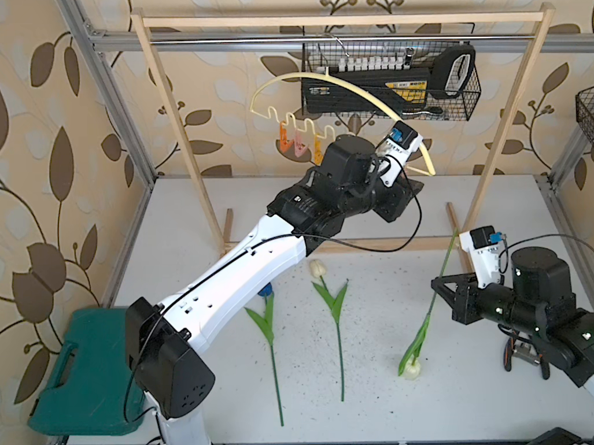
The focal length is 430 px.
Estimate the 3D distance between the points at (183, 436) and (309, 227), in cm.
33.5
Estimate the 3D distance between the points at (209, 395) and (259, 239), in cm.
20.1
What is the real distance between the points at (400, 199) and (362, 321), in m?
0.408
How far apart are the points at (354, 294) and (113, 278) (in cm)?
61.7
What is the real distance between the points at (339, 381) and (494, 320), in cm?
37.5
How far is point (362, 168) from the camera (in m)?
0.562
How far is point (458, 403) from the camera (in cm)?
84.2
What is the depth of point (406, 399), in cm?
84.7
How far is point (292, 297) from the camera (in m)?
0.997
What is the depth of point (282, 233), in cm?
51.6
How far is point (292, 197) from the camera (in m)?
0.552
